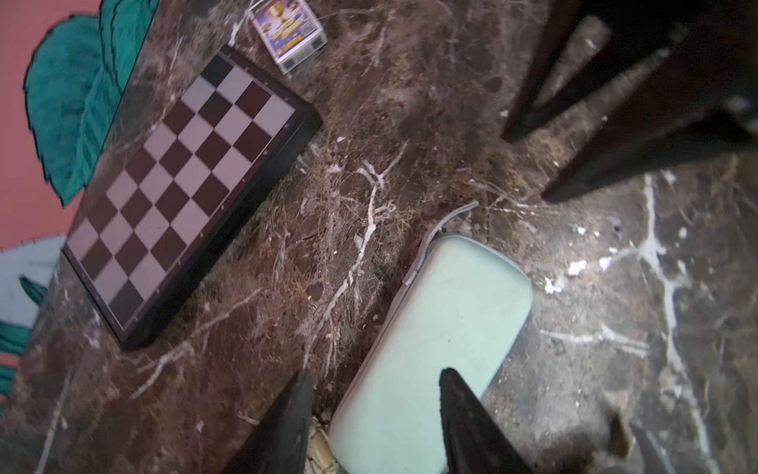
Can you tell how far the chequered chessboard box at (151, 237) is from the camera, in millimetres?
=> around 268 mm
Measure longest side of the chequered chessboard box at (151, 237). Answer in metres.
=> around 0.280 m
